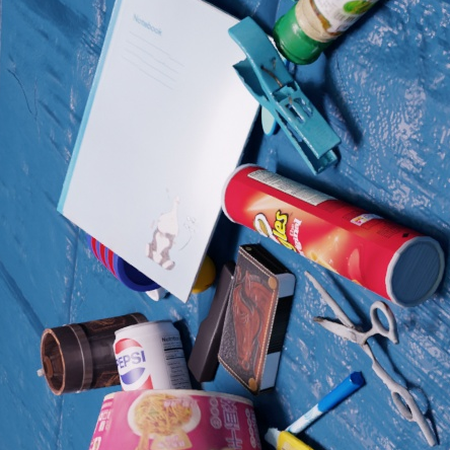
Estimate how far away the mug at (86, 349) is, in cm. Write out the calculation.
Opposite edges: (40, 339), (147, 321)
Actual size across the view: about 12.3 cm
Apparent size = sqrt((147 - 40)^2 + (339 - 321)^2) = 109 px
Focal length: about 930 px
Depth = focal length * actual size / apparent size = 930 * 12.3 / 109 = 104.9 cm
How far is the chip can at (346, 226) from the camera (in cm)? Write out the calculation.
Opposite edges: (223, 191), (440, 284)
Actual size across the view: about 17.7 cm
Apparent size = sqrt((440 - 223)^2 + (284 - 191)^2) = 236 px
Depth = focal length * actual size / apparent size = 930 * 17.7 / 236 = 69.8 cm
